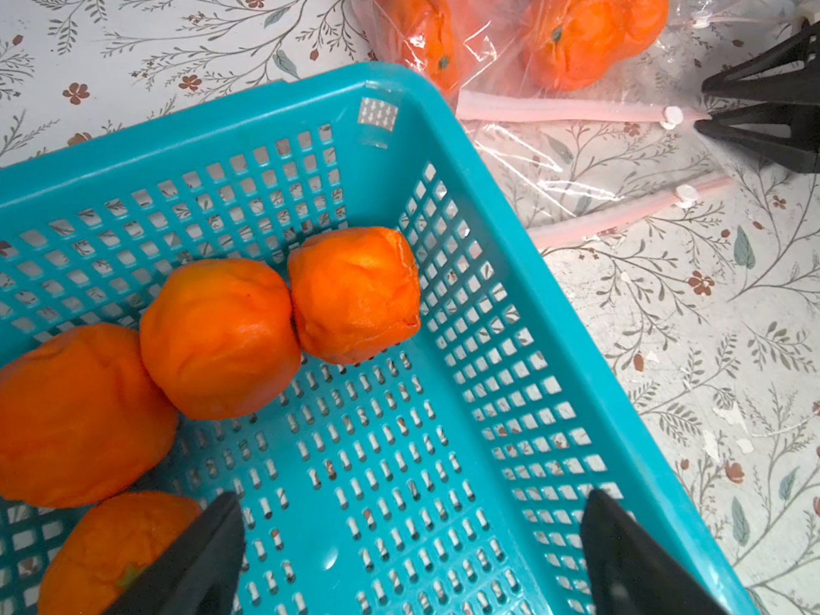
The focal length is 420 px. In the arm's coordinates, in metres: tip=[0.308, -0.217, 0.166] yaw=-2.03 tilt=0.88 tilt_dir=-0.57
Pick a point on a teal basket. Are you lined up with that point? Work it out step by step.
Teal basket: pixel (417, 472)
Spot straight below the gripper: (376, 484)
Error right in the image ≈ 0.022 m
Error up in the image ≈ 0.005 m
Image right, in the arm's axes = (cos(yaw), sin(yaw)) = (cos(-2.03), sin(-2.03)) = (-0.443, -0.896)
Image up, in the arm's axes = (-sin(yaw), cos(yaw)) = (0.896, -0.443)
Move = error right · image right + error up · image up = 0.022 · (-0.443, -0.896) + 0.005 · (0.896, -0.443) = (-0.005, -0.022) m
New position = tip + move = (0.308, -0.217) + (-0.005, -0.022) = (0.303, -0.239) m
Distance to move = √((-0.005)² + (-0.022)²) = 0.023 m
Lined up (within 0.02 m)? 0.023 ≥ 0.02, so no
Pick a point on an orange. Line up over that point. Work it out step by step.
Orange: pixel (73, 425)
Spot straight below the gripper: (376, 484)
Error right in the image ≈ -0.121 m
Error up in the image ≈ 0.023 m
Image right, in the arm's axes = (cos(yaw), sin(yaw)) = (cos(-2.03), sin(-2.03)) = (-0.443, -0.896)
Image up, in the arm's axes = (-sin(yaw), cos(yaw)) = (0.896, -0.443)
Move = error right · image right + error up · image up = -0.121 · (-0.443, -0.896) + 0.023 · (0.896, -0.443) = (0.074, 0.098) m
New position = tip + move = (0.308, -0.217) + (0.074, 0.098) = (0.382, -0.119) m
Distance to move = √(0.074² + 0.098²) = 0.123 m
Lined up before the move (within 0.02 m)? 0.123 ≥ 0.02, so no
